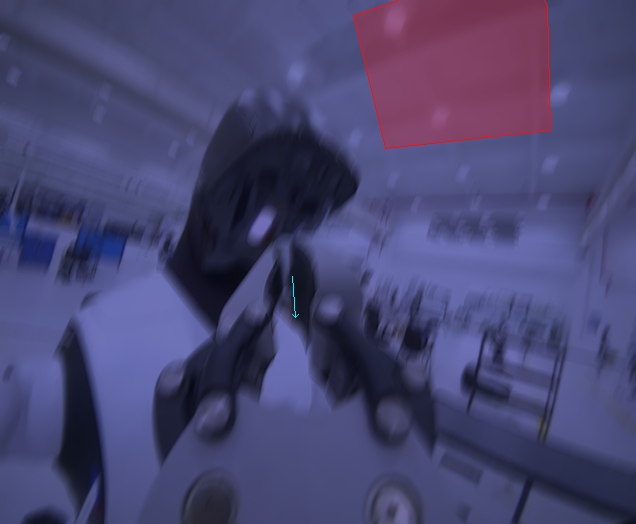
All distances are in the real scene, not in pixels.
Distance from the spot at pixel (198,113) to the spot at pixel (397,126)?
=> 3.92 metres
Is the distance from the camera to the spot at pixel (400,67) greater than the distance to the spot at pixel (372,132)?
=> Nope
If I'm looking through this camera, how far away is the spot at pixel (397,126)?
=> 4.61 metres
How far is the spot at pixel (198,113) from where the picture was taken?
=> 4.61 metres
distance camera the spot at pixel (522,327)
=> 5.09 metres
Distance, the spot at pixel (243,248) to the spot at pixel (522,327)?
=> 7.20 metres
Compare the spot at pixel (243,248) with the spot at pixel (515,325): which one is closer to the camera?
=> The spot at pixel (243,248)
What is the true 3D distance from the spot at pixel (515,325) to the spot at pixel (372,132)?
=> 5.47 metres
